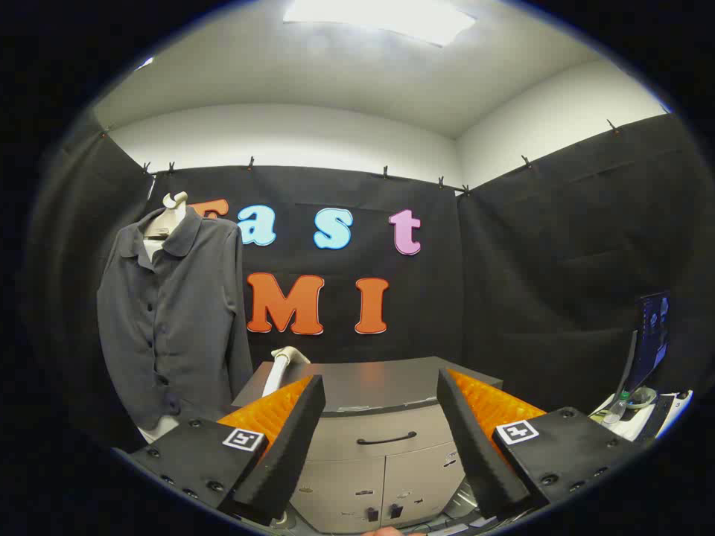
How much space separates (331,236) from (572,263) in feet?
3.987

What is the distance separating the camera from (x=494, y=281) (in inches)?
48.16

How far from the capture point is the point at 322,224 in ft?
4.278

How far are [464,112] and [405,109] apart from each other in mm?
651

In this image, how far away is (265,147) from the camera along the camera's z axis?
1781 mm

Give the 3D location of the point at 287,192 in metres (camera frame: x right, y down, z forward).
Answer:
(-0.405, -0.498, 1.306)

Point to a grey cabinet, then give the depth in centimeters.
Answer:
(372,439), 35.7 centimeters

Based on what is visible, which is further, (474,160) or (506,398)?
(474,160)

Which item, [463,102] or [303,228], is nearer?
[303,228]

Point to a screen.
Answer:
(652, 331)

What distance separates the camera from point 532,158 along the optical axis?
1.405 m

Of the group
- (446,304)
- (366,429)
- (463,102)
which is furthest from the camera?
(463,102)

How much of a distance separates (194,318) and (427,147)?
272.2 cm

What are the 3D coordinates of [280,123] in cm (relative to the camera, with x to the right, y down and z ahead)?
(-77.2, -159.0, 186.4)

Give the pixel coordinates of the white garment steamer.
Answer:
(280, 370)

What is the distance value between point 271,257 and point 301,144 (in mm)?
1380

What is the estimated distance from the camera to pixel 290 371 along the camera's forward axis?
1.875 feet

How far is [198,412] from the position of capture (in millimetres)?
363

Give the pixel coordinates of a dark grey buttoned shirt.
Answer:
(175, 320)

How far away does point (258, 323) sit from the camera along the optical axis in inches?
43.68

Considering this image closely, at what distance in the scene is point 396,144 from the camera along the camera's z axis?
218.2 cm
